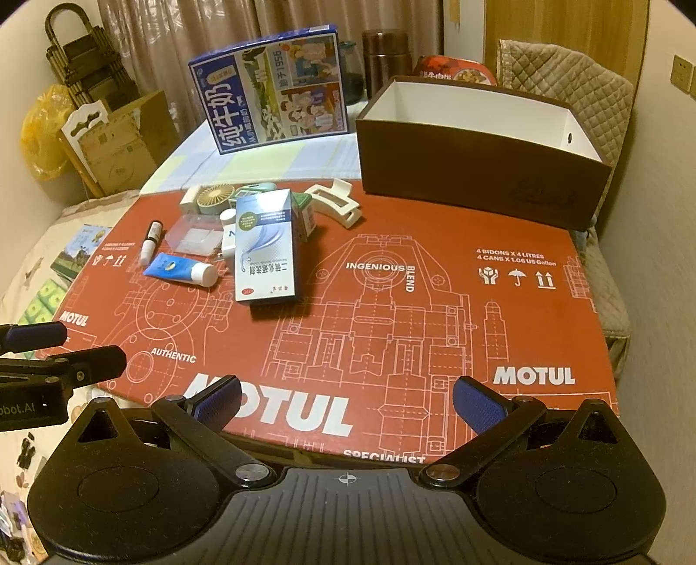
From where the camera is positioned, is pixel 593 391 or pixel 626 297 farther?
pixel 626 297

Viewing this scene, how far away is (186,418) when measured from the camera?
0.251ft

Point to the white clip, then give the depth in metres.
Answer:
(332,201), 0.417 metres

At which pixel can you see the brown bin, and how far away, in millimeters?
(478, 167), 365 millimeters

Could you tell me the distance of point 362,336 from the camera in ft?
1.055

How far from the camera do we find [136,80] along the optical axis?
1379mm

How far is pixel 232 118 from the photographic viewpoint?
0.543 meters

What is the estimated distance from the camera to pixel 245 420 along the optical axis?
27.9cm

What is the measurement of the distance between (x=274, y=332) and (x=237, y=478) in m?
0.285

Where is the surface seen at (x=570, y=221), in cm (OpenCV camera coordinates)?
(31.1, -11.1, 36.8)

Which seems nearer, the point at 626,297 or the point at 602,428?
the point at 602,428

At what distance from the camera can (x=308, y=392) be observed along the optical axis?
0.292 metres

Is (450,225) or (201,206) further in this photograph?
(201,206)

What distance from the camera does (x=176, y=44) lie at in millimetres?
1196

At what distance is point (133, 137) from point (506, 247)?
1.390 meters

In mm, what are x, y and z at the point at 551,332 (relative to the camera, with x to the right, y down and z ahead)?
(216, 33, 294)

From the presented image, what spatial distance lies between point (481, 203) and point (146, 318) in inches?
18.57

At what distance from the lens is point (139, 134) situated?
1.003 metres

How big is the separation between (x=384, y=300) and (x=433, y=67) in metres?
0.615
